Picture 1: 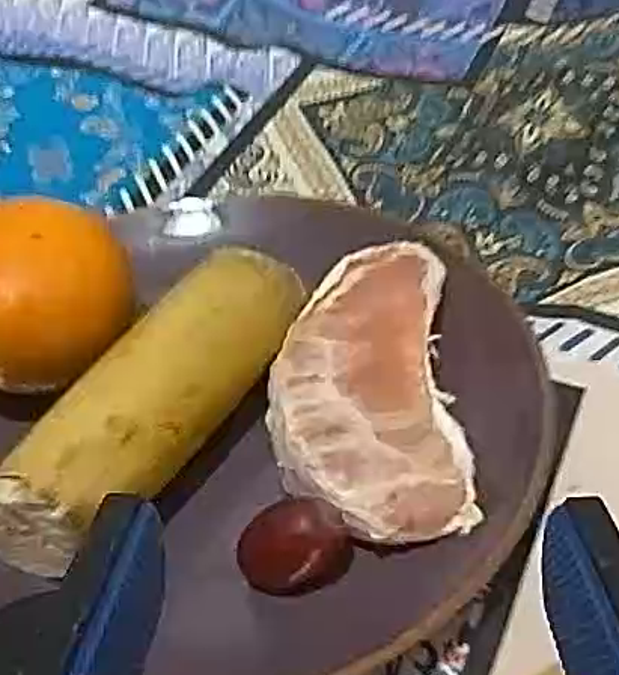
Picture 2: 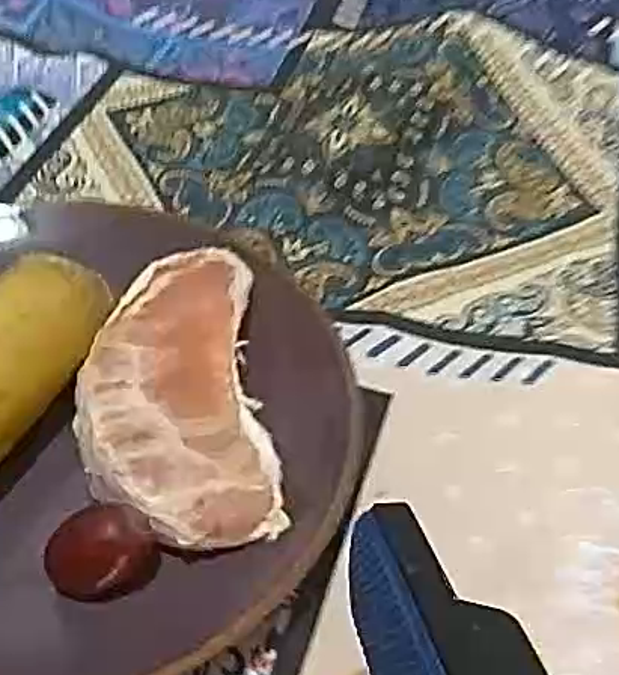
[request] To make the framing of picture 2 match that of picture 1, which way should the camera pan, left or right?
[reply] left
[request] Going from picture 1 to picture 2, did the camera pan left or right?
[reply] right
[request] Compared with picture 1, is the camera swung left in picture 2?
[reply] no
